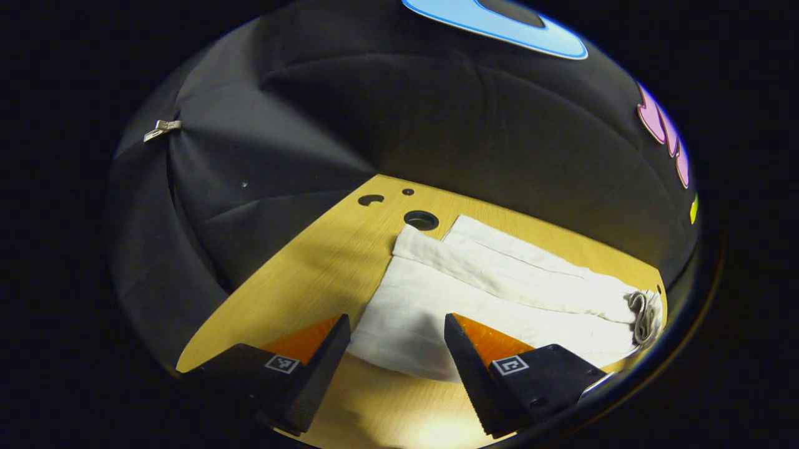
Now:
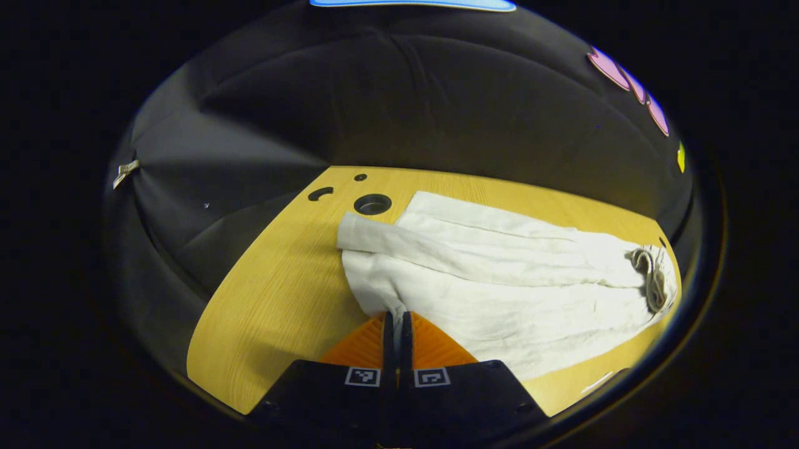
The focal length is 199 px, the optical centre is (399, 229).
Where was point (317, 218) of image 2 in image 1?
[368, 223]
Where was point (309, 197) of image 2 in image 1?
[359, 201]
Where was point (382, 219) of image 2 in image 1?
[432, 235]
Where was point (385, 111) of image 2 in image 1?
[450, 136]
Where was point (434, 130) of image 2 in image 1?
[488, 162]
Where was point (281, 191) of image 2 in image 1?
[324, 188]
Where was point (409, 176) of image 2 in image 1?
[453, 199]
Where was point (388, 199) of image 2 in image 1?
[435, 218]
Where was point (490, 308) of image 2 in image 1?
[514, 325]
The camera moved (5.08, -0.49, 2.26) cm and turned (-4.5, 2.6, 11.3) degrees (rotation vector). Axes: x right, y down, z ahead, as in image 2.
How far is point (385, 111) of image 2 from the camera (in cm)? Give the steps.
Same point in image 1: (450, 136)
Lens distortion: too large to triangulate
Depth by eye ≈ 23.5 cm
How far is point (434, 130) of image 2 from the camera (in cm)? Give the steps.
Same point in image 1: (488, 162)
Lens distortion: too large to triangulate
Depth by eye ≈ 25.4 cm
